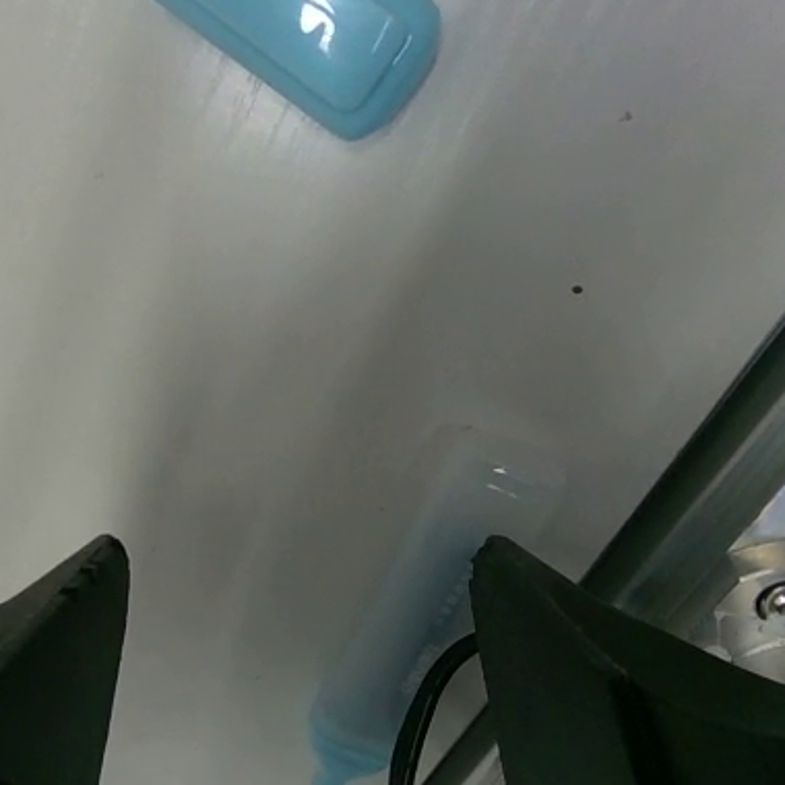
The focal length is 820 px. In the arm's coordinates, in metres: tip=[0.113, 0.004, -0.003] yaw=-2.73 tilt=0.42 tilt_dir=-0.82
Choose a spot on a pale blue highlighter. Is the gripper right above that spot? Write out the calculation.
Pale blue highlighter: pixel (298, 3)
Spot straight below the gripper: (313, 508)
Error right in the image ≈ 0.001 m
Error up in the image ≈ 0.090 m
Image right, in the arm's axes = (cos(yaw), sin(yaw)) = (cos(-2.73), sin(-2.73)) = (-0.916, -0.400)
Image up, in the arm's axes = (-sin(yaw), cos(yaw)) = (0.400, -0.916)
Move = error right * image right + error up * image up = 0.001 * (-0.916, -0.400) + 0.090 * (0.400, -0.916) = (0.035, -0.083) m
Goal = tip + move = (0.113, 0.004) + (0.035, -0.083) = (0.148, -0.079) m
Distance to move = sqrt(0.035^2 + (-0.083)^2) = 0.090 m
Lined up (within 0.02 m)? 0.090 >= 0.02, so no
